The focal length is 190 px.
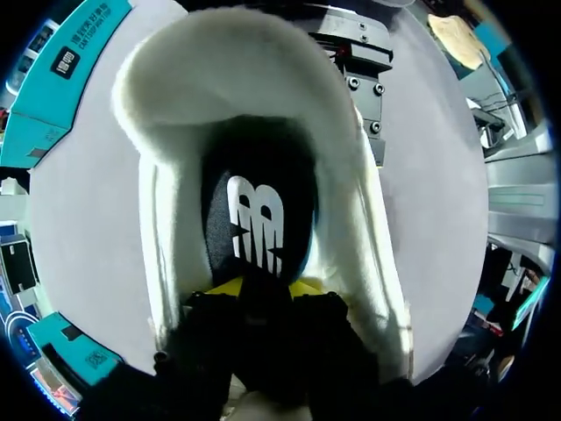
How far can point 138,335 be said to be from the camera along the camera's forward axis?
0.142 m

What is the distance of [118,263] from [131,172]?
0.096 meters

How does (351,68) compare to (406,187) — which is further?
(406,187)

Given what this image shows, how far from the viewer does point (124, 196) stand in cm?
13.5

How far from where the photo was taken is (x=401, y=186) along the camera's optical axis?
132mm

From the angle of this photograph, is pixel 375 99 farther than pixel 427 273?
No

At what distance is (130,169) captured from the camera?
133 millimetres

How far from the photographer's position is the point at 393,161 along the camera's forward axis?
0.431ft

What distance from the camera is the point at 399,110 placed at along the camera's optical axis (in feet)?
0.422

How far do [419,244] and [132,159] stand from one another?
11.14 inches

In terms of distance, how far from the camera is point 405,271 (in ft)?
0.445

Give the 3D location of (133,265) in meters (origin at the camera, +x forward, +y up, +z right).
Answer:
(0.137, -0.054, -0.136)

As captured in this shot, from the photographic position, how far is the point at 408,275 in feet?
0.445

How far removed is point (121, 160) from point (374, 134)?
209 millimetres

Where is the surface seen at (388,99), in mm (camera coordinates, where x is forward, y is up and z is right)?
(128, 105, 110)

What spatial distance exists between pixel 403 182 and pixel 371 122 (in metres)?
0.090

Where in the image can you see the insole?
(256, 219)
